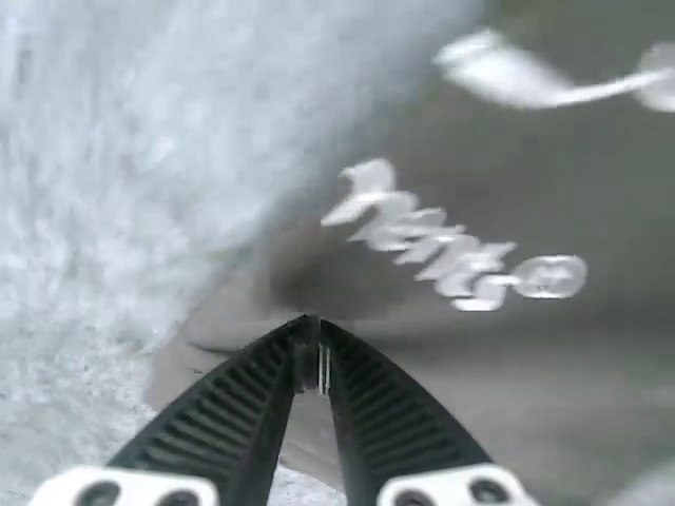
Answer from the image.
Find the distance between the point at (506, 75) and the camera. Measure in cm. Roughly 11.0 cm.
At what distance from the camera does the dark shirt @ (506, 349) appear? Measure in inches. It's 5.6 in away.
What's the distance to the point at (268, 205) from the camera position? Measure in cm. The camera is 12.7 cm from the point at (268, 205).
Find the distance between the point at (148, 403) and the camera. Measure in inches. Maybe 6.5 in.
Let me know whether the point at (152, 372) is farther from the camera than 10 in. no
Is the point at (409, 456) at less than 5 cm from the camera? no
